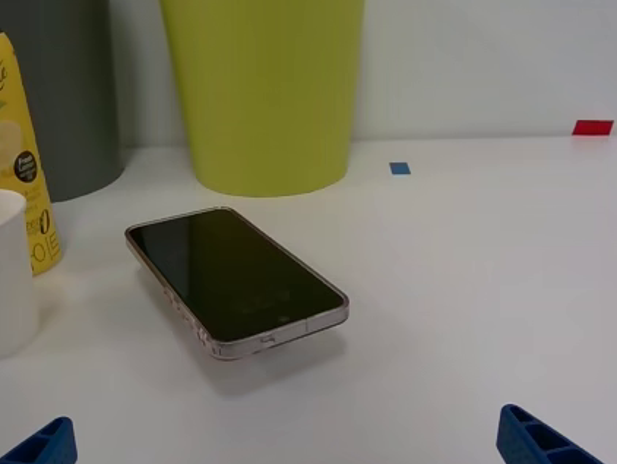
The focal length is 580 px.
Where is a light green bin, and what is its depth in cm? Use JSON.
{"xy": [263, 41], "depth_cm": 46.4}
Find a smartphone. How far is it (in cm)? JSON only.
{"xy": [234, 287], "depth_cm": 31.5}
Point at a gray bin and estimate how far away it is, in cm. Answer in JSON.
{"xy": [54, 2], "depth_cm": 47.1}
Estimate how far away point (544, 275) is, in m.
0.395
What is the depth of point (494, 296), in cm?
37.4
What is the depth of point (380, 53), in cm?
64.1
